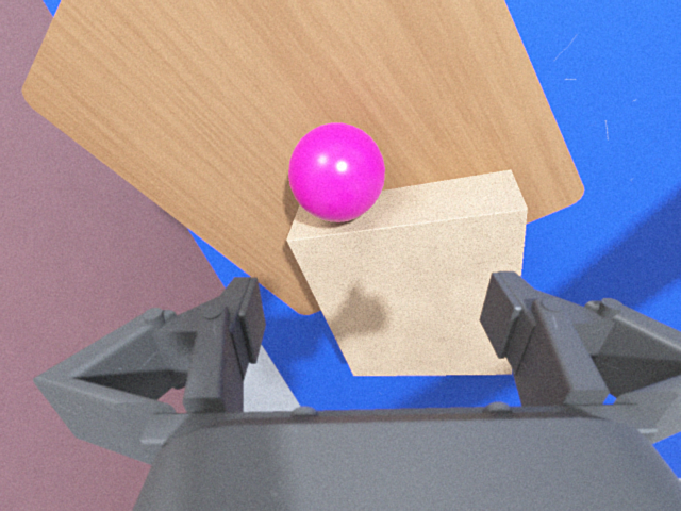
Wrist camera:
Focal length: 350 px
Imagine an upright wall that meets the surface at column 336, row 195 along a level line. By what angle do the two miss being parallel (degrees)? 79
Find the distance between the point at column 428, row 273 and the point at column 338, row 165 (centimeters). 11.7
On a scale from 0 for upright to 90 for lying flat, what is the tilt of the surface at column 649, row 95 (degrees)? 90
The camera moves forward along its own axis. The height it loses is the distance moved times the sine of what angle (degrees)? 45
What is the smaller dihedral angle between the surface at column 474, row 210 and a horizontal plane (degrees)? 89
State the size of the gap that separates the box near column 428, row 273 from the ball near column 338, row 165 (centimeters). 0.7
